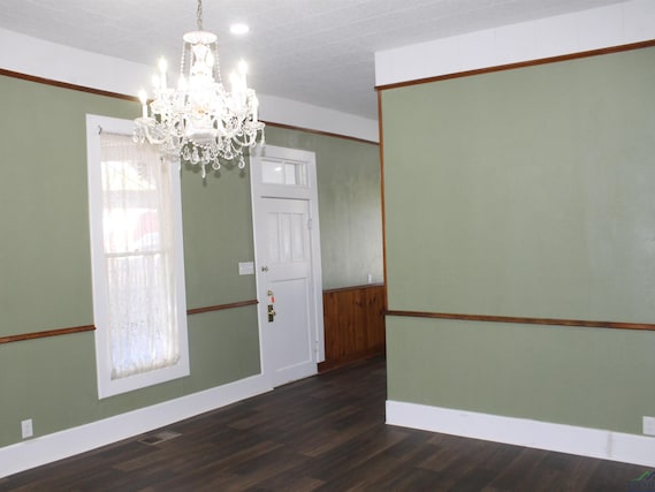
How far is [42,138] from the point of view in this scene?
153 inches

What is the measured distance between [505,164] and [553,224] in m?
0.53

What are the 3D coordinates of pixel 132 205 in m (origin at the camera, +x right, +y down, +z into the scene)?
(-1.51, -0.31, 4.42)

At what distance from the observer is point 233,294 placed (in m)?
5.29

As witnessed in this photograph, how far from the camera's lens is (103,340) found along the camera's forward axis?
4.19m

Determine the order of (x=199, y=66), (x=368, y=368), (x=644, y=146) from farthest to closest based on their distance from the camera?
1. (x=368, y=368)
2. (x=644, y=146)
3. (x=199, y=66)

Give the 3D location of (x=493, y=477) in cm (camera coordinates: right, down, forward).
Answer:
(99, 138, 348)

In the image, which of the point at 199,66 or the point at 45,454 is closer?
the point at 199,66

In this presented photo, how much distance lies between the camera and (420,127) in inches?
173

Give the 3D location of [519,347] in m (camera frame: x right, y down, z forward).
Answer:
(1.34, 0.71, 4.06)

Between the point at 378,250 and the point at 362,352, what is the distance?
1.35 m

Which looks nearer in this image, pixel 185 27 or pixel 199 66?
pixel 199 66

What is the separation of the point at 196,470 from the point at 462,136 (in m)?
2.95

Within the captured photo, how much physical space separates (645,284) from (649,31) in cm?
155

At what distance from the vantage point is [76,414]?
402cm

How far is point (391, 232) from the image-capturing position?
4.55 m

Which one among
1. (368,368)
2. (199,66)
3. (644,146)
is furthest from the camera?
(368,368)

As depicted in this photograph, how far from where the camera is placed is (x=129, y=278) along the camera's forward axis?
4390mm

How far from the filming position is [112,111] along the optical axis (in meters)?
4.34

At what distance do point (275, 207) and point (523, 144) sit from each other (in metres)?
2.63

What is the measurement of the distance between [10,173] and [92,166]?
1.90 ft

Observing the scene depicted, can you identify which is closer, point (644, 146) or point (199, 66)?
point (199, 66)

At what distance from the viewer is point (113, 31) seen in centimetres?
377
